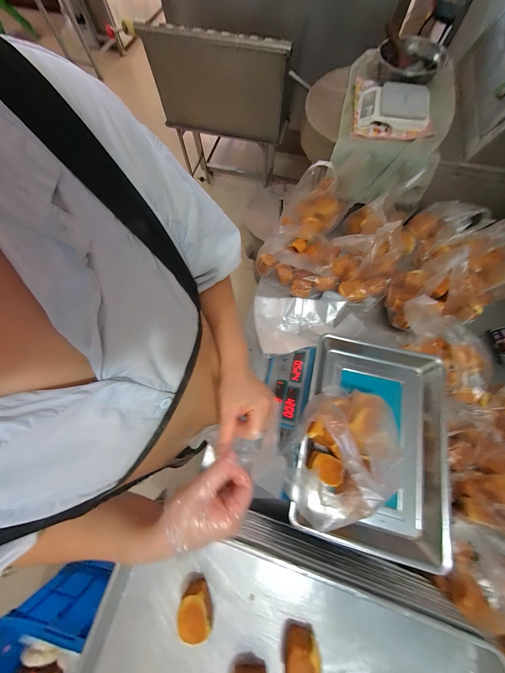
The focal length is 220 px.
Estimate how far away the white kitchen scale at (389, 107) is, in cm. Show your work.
Opposite edges: (357, 103), (429, 109)
Actual span ≈ 21.0 cm
Span in pixels = √((429 − 357)² + (109 − 103)²) = 72 px
Depth = focal length × actual span / span in pixels = 220 × 21.0 / 72 = 64.2 cm
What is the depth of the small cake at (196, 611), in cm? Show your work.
Opposite edges: (194, 577), (194, 645)
Actual span ≈ 11.2 cm
Span in pixels = 645 − 577 = 68 px
Depth = focal length × actual span / span in pixels = 220 × 11.2 / 68 = 36.2 cm
